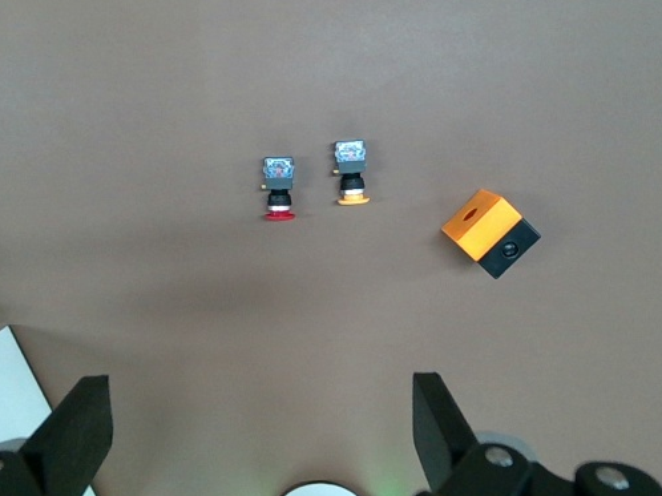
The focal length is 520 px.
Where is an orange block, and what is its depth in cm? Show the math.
Location: (485, 220)
Edges: (459, 245), (505, 200)
Size in pixels = √((505 - 459)² + (245 - 200)²) = 64 px
Actual size ≈ 7.1 cm
Distance from the camera = focal length · actual size / size in pixels = 520 · 7.1 / 64 = 57.7 cm
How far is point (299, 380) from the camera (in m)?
0.69
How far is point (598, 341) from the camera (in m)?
0.67
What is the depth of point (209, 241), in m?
0.67
